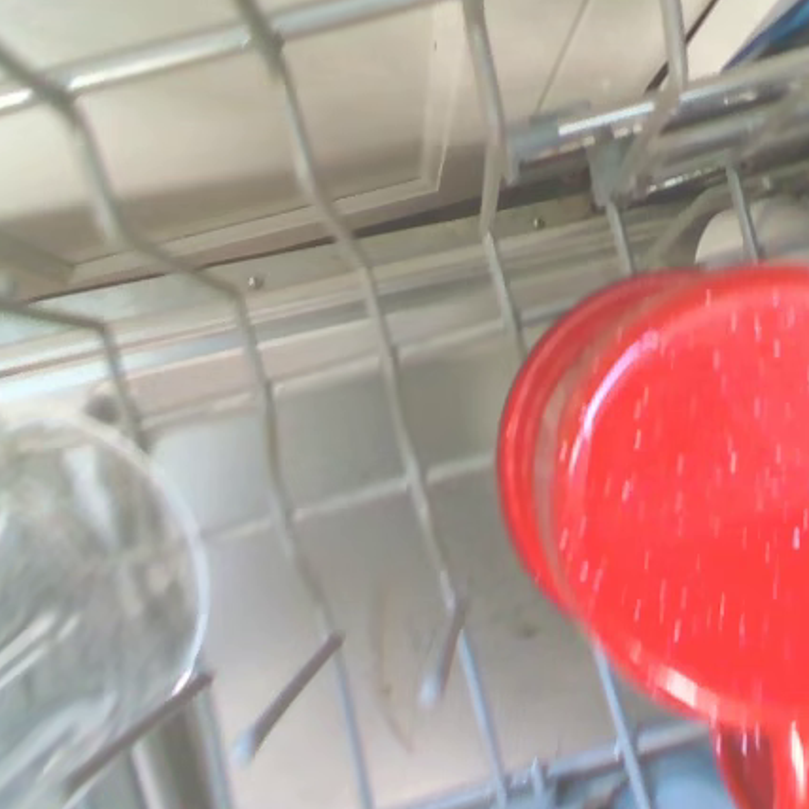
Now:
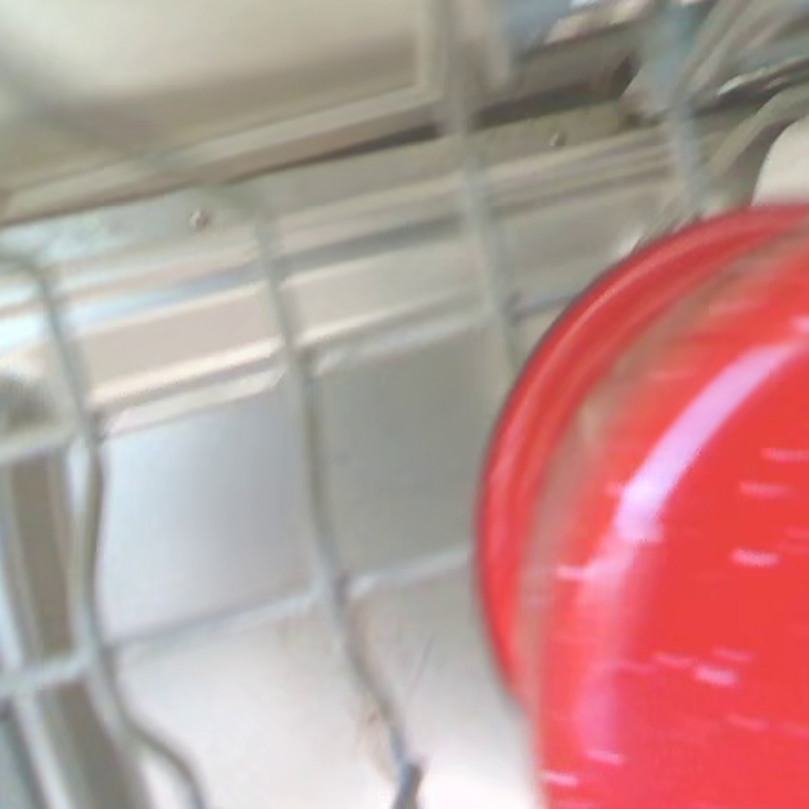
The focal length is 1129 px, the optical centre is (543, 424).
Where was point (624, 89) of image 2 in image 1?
[590, 182]
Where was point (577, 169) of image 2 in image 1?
[552, 245]
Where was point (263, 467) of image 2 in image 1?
[296, 484]
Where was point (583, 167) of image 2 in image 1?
[557, 244]
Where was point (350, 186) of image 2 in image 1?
[371, 257]
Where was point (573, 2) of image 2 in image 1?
[556, 134]
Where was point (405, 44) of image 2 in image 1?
[412, 145]
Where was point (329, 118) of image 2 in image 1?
[345, 203]
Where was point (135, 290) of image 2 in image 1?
[201, 338]
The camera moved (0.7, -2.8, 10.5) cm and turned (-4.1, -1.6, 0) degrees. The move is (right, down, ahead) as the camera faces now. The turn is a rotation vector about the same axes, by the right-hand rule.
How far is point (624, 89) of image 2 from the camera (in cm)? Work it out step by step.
Same point in image 1: (590, 182)
Lens distortion: small
Without the rotation = (590, 182) rotated by (4.1, 1.6, 0) degrees = (623, 96)
Parallax in y = 96 - 89 = 7 px, too small to triangulate
Estimated depth ~ 52.8 cm
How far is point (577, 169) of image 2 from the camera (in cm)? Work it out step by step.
Same point in image 1: (552, 245)
Lens distortion: small
Without the rotation = (552, 245) rotated by (4.1, 1.6, 0) degrees = (584, 161)
Parallax in y = 161 - 169 = -8 px, too small to triangulate
Estimated depth ~ 47.4 cm
